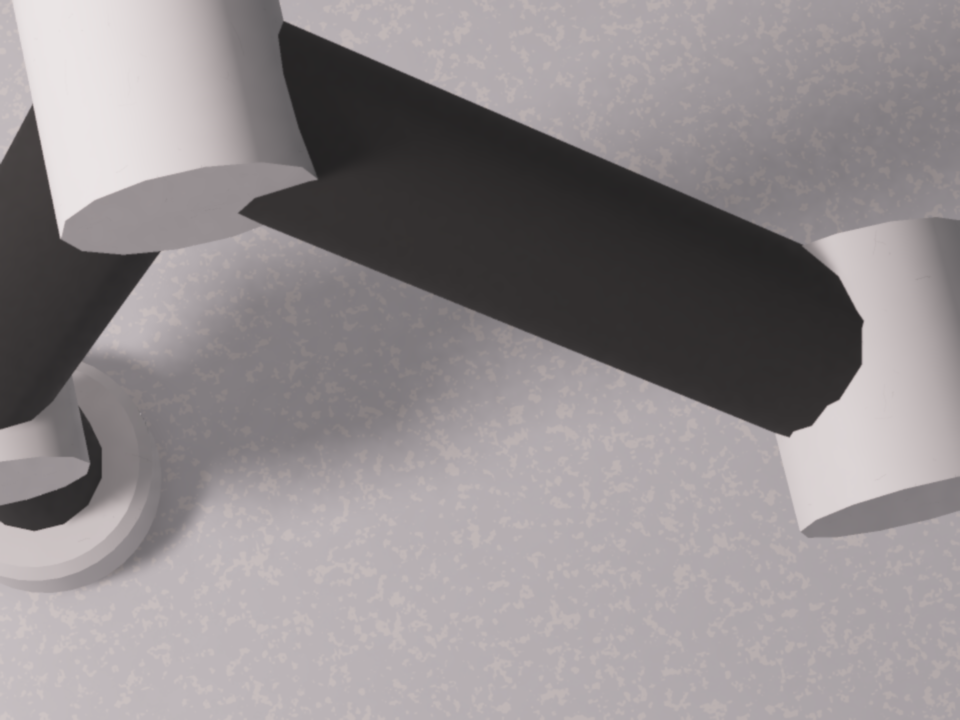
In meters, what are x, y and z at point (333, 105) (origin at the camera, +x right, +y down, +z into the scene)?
(-0.033, -0.058, 0.716)

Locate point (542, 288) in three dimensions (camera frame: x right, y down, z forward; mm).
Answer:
(15, -17, 738)

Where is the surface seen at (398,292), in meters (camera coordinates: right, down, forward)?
(-0.029, -0.024, 1.120)

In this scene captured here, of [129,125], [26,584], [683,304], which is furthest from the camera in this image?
[26,584]

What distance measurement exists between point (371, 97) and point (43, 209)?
93mm

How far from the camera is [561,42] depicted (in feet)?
3.740

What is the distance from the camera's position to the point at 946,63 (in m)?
1.136

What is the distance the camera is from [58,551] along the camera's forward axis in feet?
3.496

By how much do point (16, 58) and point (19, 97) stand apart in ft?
0.049

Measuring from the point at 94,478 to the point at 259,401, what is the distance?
3.05 inches

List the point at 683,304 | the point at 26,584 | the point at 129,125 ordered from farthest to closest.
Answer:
the point at 26,584 > the point at 683,304 > the point at 129,125

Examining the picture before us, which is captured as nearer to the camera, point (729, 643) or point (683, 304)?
point (683, 304)

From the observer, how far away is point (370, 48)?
3.742 feet

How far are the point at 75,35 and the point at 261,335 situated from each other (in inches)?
16.60

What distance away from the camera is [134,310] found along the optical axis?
44.10 inches

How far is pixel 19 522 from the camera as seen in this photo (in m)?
1.054

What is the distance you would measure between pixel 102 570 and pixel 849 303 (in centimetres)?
39.7

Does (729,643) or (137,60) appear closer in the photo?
(137,60)

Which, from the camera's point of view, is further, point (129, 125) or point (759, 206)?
point (759, 206)

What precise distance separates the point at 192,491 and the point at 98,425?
48 millimetres

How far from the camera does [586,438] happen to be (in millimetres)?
1107

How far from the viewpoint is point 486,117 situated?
739 millimetres

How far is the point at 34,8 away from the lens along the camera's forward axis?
0.711 meters
